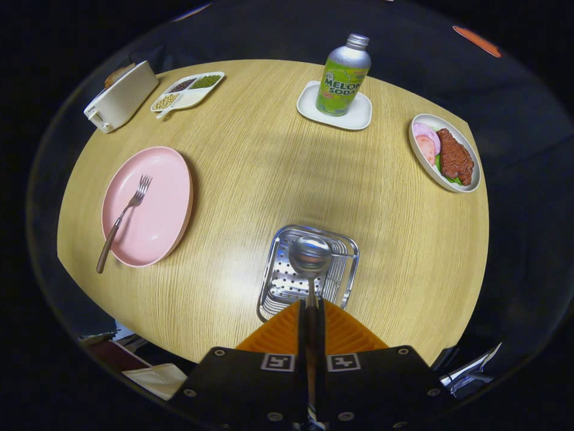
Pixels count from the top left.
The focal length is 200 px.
In the depth comparison of the white coaster near (363, 117) and the green soda bottle near (343, 78), the closer one is the green soda bottle.
Measured in 3D, the distance from the pink plate near (165, 221) to the white coaster near (363, 117) is 0.389 m.
The distance separating the green soda bottle near (343, 78) and the round table near (260, 173) is roughly 0.204 m.
The actual distance between the spot at (271, 187) and the metal cutlery holder near (343, 281) is close to 0.179 m.
In camera coordinates, the round table near (260, 173) has a depth of 0.278 m.
Between the spot at (346, 82) and the pink plate near (165, 221), the nearer to the camera turns out to be the spot at (346, 82).
The z-distance from the camera to the spot at (356, 255) is 0.251 m.
The photo places the metal cutlery holder near (343, 281) at a depth of 0.242 m.
